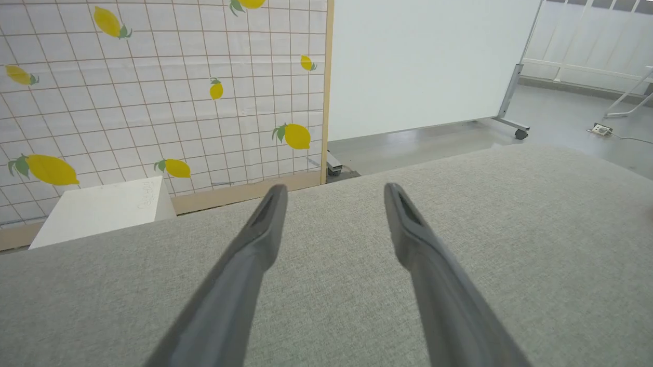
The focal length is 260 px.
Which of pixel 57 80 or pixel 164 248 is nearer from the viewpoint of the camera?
pixel 164 248

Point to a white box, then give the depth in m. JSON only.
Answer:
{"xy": [98, 209], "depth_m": 0.544}

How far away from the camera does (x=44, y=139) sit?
50.8 centimetres

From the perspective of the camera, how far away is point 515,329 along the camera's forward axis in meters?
0.157

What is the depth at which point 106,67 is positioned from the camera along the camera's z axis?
0.492 metres

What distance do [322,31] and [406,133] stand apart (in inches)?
31.30

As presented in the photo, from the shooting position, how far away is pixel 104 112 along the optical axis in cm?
53.3

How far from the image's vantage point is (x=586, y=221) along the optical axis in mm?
251

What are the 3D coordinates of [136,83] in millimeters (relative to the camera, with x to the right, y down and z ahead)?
(-415, -219, 529)

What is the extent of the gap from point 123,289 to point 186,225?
0.243 ft

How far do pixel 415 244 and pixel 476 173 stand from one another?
0.302 m

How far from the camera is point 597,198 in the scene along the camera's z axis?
0.290 metres

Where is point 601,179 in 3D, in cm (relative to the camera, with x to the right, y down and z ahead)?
(38.4, -0.4, 33.7)

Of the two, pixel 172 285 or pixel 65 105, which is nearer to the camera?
pixel 172 285

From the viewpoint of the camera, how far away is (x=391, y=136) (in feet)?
4.127

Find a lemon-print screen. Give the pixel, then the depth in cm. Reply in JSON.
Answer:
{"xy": [150, 90], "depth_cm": 54.7}

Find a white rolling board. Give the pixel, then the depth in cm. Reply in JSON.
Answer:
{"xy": [425, 63], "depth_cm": 102.6}

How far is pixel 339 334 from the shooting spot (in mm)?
152

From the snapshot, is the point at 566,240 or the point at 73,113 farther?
the point at 73,113

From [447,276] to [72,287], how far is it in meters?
0.237
